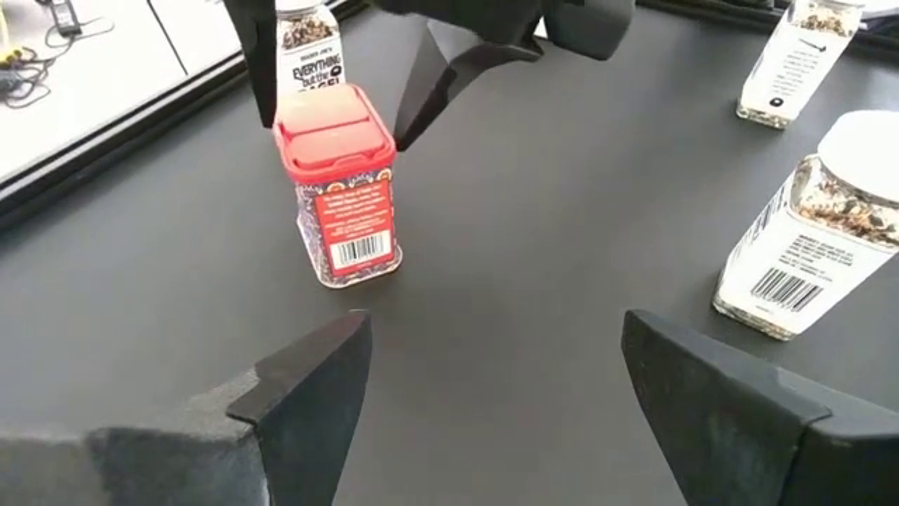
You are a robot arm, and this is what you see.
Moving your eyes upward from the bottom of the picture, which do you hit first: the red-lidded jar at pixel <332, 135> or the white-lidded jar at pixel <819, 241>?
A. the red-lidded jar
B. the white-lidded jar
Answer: B. the white-lidded jar
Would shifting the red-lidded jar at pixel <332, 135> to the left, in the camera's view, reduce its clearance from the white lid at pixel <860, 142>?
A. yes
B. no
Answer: B. no
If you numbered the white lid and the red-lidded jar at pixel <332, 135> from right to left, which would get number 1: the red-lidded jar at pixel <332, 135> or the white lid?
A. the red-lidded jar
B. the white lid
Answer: B. the white lid
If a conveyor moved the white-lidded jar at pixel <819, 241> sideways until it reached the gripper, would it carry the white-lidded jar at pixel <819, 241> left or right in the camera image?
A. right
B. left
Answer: B. left
